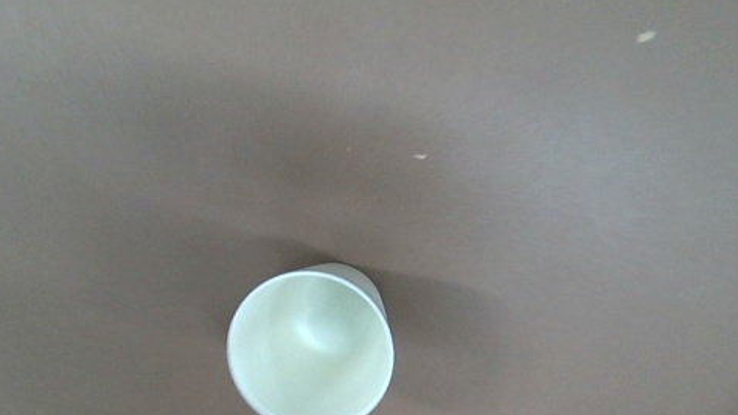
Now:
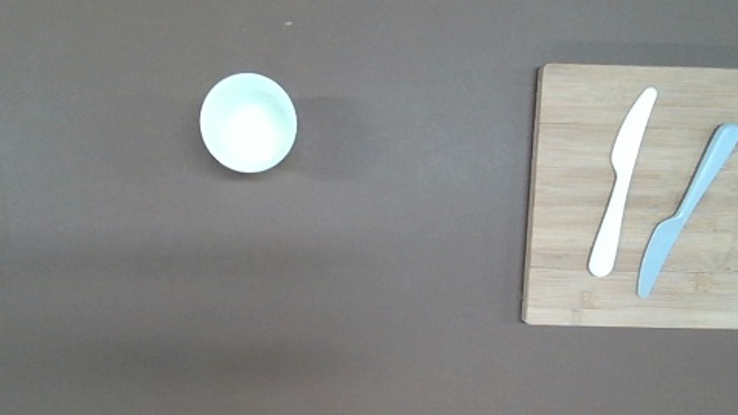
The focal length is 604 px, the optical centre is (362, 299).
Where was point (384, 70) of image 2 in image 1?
[550, 271]
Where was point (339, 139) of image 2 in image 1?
[448, 352]
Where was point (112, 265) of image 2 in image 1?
out of view
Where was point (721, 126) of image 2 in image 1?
out of view
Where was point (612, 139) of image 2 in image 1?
out of view
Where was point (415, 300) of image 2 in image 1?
out of view
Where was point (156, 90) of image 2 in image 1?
[188, 207]
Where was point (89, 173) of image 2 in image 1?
[66, 297]
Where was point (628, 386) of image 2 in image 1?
out of view
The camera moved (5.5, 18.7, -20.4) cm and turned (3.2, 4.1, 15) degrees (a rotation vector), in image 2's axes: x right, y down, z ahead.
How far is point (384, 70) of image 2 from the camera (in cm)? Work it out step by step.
Same point in image 1: (550, 271)
Lens distortion: small
Without the rotation = (550, 271) rotated by (-3.2, -4.1, -15) degrees = (495, 263)
Disparity in y = 263 − 70 = 193 px
Pixels from centre = 263 − 299 = -36 px
Depth = (focal length × move down − pixels from centre × move ahead) ÷ disparity = (604 × 18.7 − (-36) × (-20.4)) ÷ 193 = (11294.8 − 734.4) ÷ 193 = 10560.4 ÷ 193 = 54.7 cm
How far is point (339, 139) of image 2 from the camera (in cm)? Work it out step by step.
Same point in image 1: (448, 352)
Lens distortion: small
Without the rotation = (448, 352) rotated by (-3.2, -4.1, -15) degrees = (420, 367)
Disparity in y = 367 − 139 = 228 px
Pixels from centre = 367 − 299 = 68 px
Depth = (focal length × move down − pixels from centre × move ahead) ÷ disparity = (604 × 18.7 − 68 × (-20.4)) ÷ 228 = (11294.8 − (-1387.2)) ÷ 228 = 12682 ÷ 228 = 55.6 cm
